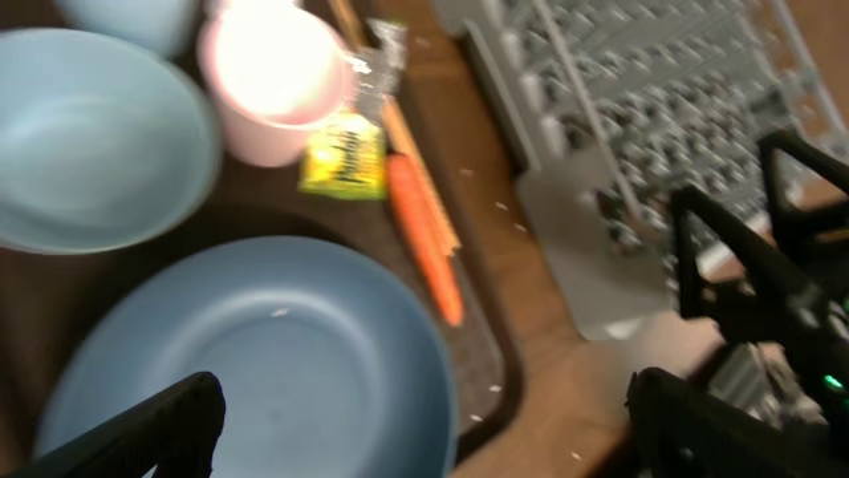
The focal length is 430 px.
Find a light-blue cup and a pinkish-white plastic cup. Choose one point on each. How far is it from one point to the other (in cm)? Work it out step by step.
Light-blue cup: at (149, 21), depth ≈ 23.7 cm
Pinkish-white plastic cup: at (267, 44), depth ≈ 24.5 cm
Gap across the image ≈ 6.4 cm
Depth gap = 24.5 − 23.7 = 0.8 cm
Distance = √(gap across the image² + depth gap²) = √(6.4² + 0.8²) = 6.4 cm
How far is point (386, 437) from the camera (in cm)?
28.1
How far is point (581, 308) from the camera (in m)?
0.386
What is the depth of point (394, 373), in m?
0.289
